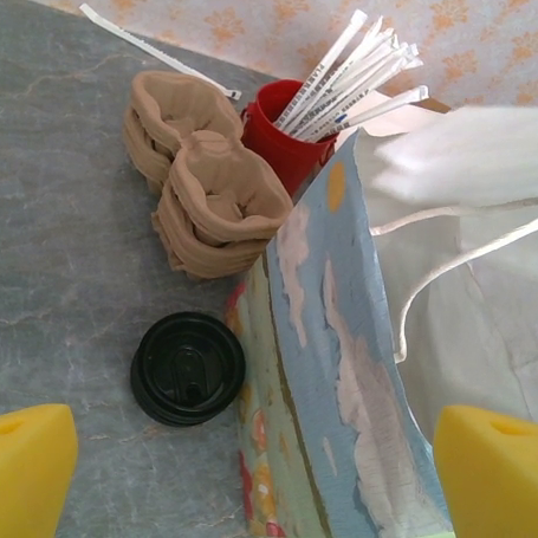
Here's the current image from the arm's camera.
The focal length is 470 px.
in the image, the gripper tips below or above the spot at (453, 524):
above
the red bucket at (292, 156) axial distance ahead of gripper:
42 centimetres
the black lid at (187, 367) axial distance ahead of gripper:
24 centimetres
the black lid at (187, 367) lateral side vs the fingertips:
left
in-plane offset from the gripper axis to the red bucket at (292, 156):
right: 4 centimetres / down: 5 centimetres
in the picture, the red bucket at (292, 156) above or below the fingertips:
above
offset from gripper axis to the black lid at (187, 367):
left: 6 centimetres / down: 18 centimetres
